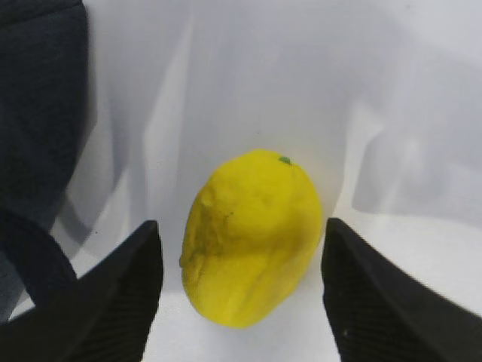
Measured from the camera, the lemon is 124 mm away.
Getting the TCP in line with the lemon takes 5 mm right and 1 mm up.
